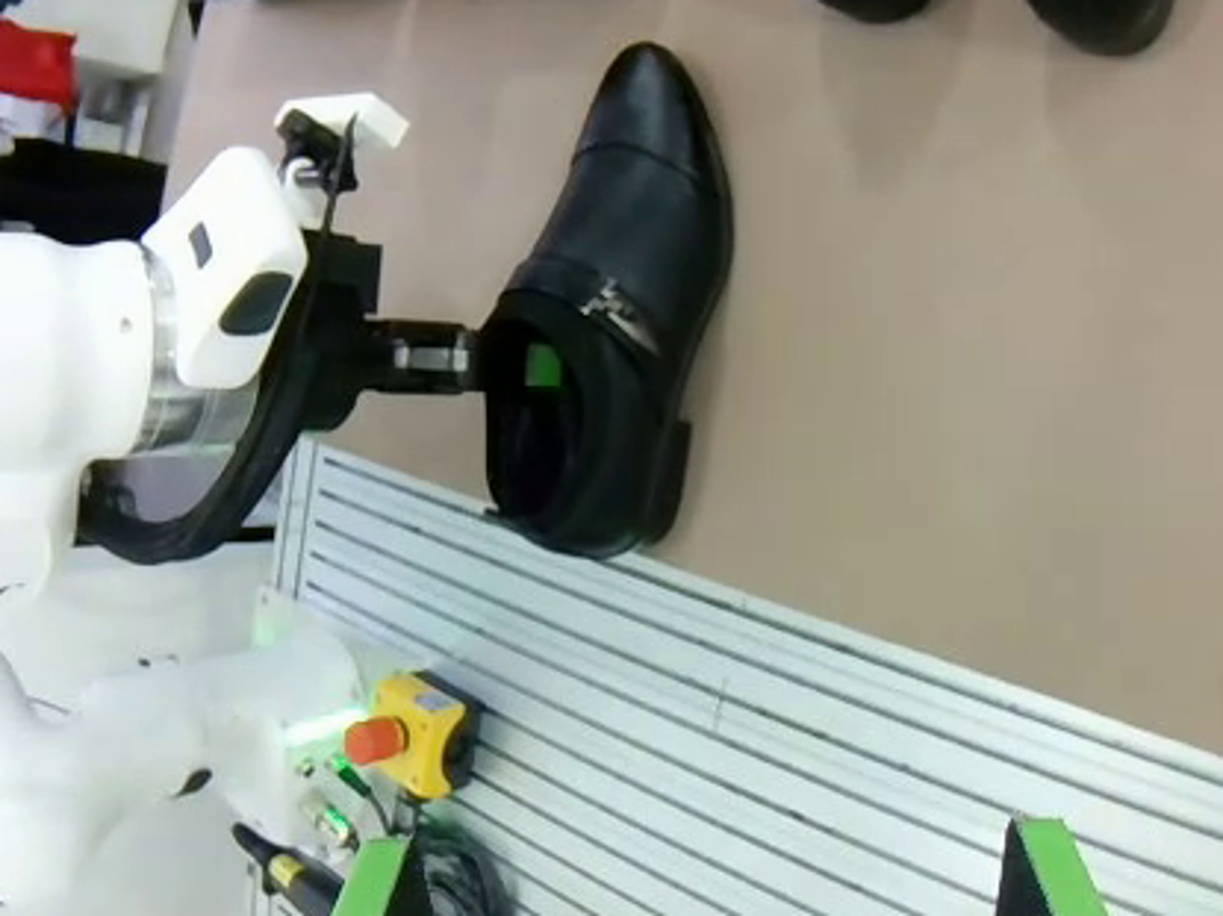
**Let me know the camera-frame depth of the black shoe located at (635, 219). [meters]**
The distance between the lens and the black shoe located at (635, 219) is 0.514 m.

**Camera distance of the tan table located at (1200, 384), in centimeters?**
The tan table located at (1200, 384) lies at roughly 42.0 cm from the camera.

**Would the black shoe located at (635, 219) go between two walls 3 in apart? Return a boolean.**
false

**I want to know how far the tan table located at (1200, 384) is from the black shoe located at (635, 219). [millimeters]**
The real-world distance between the tan table located at (1200, 384) and the black shoe located at (635, 219) is approximately 279 mm.

